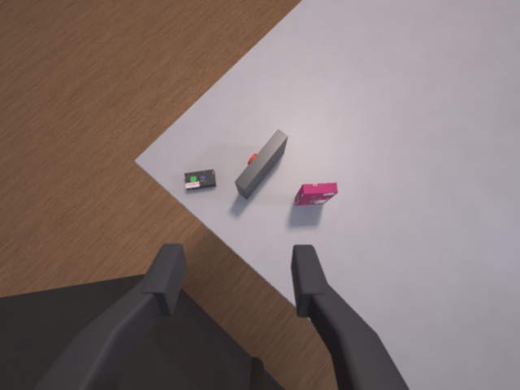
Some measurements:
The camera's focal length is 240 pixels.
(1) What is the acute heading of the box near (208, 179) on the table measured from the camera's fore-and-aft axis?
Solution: approx. 82°
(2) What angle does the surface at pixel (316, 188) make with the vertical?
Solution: approx. 88°
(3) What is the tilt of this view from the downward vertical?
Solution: approx. 14°
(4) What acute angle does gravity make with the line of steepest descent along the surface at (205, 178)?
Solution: approx. 90°
